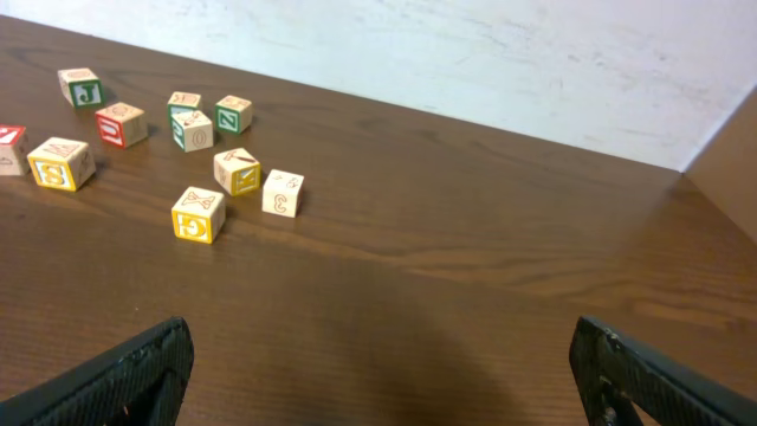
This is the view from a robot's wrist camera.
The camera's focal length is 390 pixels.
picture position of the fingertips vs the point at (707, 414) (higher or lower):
higher
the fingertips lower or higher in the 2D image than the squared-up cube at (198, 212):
lower
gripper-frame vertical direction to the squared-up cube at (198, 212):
down
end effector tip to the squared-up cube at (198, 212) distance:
24.0 centimetres
